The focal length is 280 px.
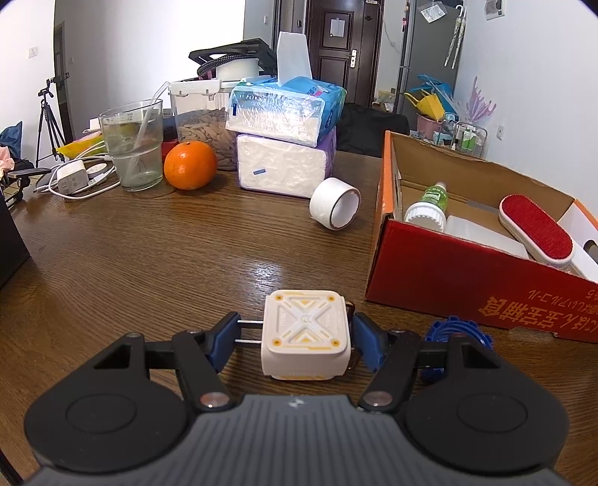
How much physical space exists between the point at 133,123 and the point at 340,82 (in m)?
4.384

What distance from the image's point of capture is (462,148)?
4.869 ft

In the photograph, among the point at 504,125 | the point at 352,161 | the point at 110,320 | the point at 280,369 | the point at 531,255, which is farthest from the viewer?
the point at 504,125

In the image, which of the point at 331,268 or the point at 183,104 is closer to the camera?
the point at 331,268

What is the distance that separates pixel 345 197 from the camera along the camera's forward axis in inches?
9.66

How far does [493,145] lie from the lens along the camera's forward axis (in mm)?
1367

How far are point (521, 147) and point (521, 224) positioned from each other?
130.4 centimetres

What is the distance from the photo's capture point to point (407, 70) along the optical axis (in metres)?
2.141

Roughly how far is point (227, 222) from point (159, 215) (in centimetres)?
7.9

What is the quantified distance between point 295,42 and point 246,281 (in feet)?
0.848

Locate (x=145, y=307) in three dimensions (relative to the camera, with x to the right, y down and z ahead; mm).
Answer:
(-108, 41, 175)

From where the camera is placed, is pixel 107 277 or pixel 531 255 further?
pixel 531 255

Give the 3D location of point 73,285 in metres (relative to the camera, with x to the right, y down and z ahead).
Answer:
(-0.193, 0.030, 0.181)

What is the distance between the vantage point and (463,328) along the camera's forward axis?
15.3 cm

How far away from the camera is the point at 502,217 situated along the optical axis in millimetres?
287

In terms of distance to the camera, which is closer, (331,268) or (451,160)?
(331,268)

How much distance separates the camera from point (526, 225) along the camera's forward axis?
0.253 m

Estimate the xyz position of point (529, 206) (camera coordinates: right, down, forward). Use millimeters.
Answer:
(298, -55, 264)

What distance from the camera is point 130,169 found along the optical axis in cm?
28.9

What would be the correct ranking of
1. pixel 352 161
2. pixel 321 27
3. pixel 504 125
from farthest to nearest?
pixel 321 27 > pixel 504 125 > pixel 352 161

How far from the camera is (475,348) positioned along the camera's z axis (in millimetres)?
79

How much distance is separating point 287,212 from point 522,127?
60.87 inches

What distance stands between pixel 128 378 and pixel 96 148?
47.9 cm
